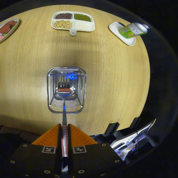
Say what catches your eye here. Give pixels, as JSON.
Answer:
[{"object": "white dish", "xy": [117, 28]}, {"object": "metal fork", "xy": [63, 86]}, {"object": "tipped green can", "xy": [133, 30]}, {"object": "wire cutlery holder", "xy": [50, 86]}]

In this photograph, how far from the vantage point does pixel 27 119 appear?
0.236 m

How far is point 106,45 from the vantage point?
0.787 feet

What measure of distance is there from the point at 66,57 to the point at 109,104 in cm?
23.7

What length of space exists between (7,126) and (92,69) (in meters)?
0.526

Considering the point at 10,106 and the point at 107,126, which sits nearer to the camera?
the point at 10,106

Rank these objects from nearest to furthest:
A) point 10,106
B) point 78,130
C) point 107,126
1. point 78,130
2. point 10,106
3. point 107,126

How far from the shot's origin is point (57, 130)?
10.5 centimetres

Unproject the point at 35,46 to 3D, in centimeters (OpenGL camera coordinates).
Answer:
(-15.9, 16.6, -18.5)

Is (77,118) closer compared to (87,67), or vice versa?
(87,67)

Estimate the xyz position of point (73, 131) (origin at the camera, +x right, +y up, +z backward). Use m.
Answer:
(-0.020, -0.074, -0.108)

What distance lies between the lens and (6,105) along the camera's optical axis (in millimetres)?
195

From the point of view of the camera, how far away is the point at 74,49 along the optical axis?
8.66 inches

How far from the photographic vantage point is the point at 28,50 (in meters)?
0.182

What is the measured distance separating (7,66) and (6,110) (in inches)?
8.79

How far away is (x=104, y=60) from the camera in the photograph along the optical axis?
25.1 centimetres

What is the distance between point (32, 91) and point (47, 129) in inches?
7.68

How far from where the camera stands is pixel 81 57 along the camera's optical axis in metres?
0.231
